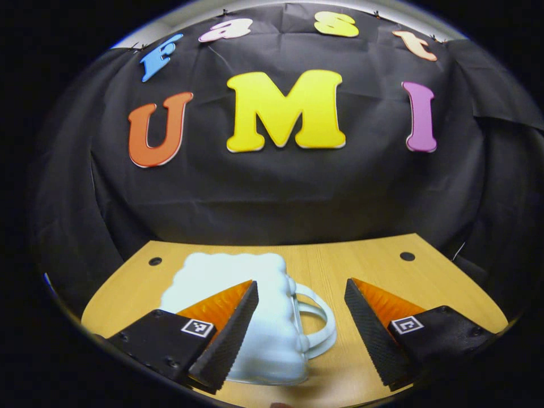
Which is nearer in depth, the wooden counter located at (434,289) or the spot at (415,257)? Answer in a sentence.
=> Of the wooden counter located at (434,289) and the spot at (415,257), the lower depth value goes to the wooden counter located at (434,289).
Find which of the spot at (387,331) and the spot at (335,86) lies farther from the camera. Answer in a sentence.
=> Of the spot at (387,331) and the spot at (335,86), the camera is farther from the spot at (335,86).
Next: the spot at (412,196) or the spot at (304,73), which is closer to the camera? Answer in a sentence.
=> Between the spot at (412,196) and the spot at (304,73), the one that comes first in depth is the spot at (304,73).
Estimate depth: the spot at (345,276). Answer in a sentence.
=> The camera is separated from the spot at (345,276) by 40.2 centimetres.
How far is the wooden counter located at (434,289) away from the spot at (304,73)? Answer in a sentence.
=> distance from the wooden counter located at (434,289) to the spot at (304,73) is roughly 78.7 centimetres
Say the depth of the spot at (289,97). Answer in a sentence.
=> Seen from the camera, the spot at (289,97) lies at a depth of 43.0 centimetres.
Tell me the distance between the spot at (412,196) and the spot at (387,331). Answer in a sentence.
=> In the real scene, the spot at (412,196) and the spot at (387,331) are separated by 61.4 centimetres, point to point.
